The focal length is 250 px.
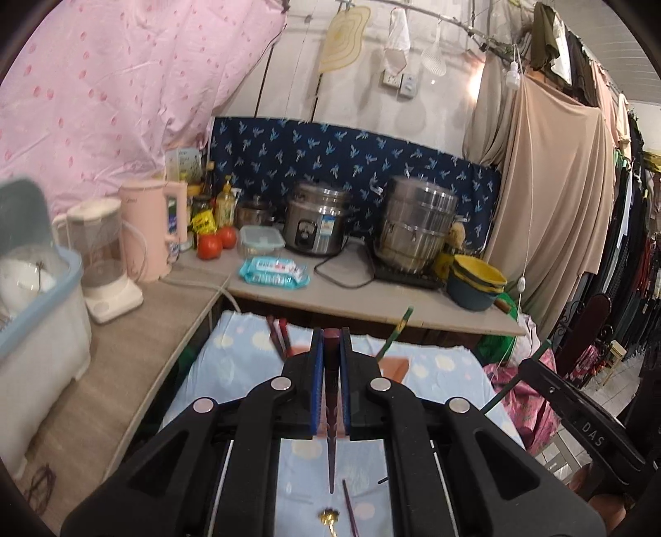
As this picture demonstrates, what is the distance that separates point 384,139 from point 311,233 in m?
0.560

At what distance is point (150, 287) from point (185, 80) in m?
0.765

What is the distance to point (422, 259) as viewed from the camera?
2.837ft

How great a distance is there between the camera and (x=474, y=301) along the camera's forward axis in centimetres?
80.4

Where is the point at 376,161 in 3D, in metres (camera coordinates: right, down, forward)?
(0.203, -0.480, 1.062)

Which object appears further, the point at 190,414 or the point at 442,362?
the point at 442,362

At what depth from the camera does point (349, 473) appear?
291mm

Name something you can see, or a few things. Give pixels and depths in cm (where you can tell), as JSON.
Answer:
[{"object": "counter", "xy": [331, 298], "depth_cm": 72.5}, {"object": "dark red chopstick", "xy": [331, 413]}, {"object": "steamer pot", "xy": [417, 223], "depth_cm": 80.4}, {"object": "rice cooker", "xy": [316, 225], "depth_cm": 89.0}, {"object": "wipes pack", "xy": [275, 271], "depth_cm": 70.8}, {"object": "blender", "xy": [105, 264]}]

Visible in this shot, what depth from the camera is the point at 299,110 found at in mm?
1060

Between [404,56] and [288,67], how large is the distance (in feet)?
1.887

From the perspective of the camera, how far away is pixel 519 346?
841 mm

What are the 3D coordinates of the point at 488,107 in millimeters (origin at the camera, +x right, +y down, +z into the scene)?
(804, -824, 923)

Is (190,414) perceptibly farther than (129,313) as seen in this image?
No

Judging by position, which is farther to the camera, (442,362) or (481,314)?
(481,314)

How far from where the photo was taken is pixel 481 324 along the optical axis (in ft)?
2.478

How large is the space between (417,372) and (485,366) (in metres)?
0.604

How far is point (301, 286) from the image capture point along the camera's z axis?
2.409 feet

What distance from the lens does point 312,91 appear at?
1.022 meters
